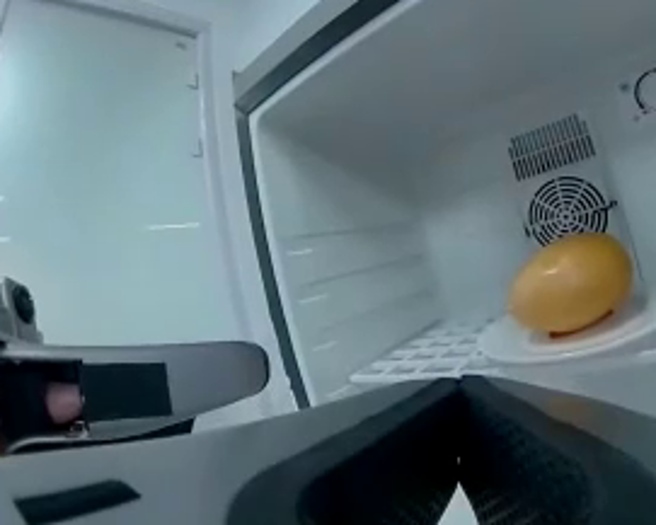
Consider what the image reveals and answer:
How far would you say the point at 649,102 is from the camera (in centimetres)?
22.4

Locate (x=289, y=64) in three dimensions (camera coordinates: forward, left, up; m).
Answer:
(0.269, 0.038, 0.150)

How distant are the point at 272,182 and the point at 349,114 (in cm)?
8.9

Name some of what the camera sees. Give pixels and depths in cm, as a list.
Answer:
- food (570, 284): 19.5 cm

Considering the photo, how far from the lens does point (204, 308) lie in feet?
5.46

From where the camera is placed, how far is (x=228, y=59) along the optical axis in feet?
5.90

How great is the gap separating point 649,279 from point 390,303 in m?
0.26

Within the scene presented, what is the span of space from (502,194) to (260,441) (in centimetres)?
35.9

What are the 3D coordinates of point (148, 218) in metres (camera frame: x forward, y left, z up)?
(1.572, 0.749, 0.159)

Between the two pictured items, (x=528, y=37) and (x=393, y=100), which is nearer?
(x=528, y=37)

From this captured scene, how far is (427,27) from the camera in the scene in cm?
20.1

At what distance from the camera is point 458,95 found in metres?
0.30

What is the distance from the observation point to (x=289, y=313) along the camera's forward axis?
309 millimetres

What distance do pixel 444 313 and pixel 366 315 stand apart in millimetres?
123

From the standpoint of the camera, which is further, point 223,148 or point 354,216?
point 223,148

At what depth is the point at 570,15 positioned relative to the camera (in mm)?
175

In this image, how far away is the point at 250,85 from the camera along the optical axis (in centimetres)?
31.6

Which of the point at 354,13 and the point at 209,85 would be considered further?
the point at 209,85
